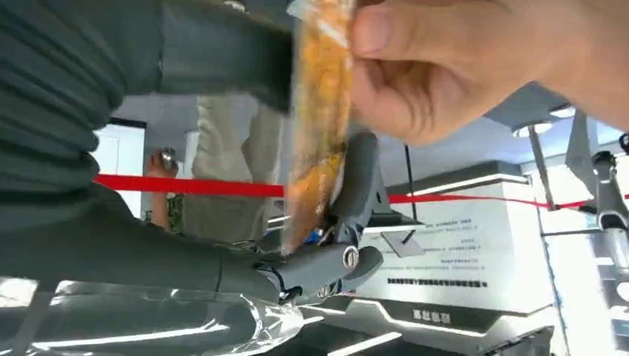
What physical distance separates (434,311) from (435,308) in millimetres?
47

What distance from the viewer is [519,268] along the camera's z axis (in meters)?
4.364

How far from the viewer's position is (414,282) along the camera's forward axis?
5.303 m

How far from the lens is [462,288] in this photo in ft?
15.798

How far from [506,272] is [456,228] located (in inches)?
35.00

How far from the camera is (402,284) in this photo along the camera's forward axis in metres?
5.433

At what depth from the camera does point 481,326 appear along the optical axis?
458.3 centimetres

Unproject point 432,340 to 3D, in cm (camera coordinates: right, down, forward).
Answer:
(183.5, 251.2, 498.3)

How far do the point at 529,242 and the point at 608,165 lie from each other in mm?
3729

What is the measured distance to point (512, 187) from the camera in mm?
4750

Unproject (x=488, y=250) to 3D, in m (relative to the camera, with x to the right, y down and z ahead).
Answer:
(2.532, 1.021, 4.649)

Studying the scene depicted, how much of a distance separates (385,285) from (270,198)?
4.849 meters

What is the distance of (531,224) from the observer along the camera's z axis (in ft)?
15.471

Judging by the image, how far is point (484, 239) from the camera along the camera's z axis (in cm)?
470.7

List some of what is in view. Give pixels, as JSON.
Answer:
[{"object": "card", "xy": [319, 126]}]
